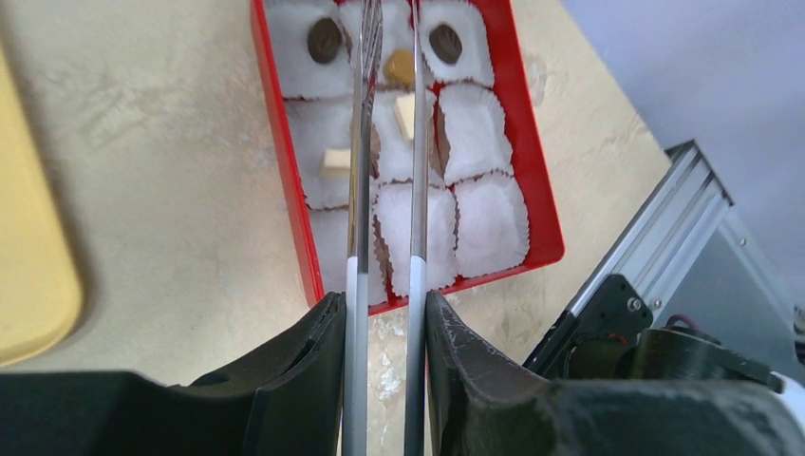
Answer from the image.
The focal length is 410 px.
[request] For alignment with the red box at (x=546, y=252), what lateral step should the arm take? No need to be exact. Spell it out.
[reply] Right: one hundred twenty-four millimetres
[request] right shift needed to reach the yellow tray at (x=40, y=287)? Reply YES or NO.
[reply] NO
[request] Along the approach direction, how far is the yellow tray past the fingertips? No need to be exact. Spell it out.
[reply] Sixty-four millimetres
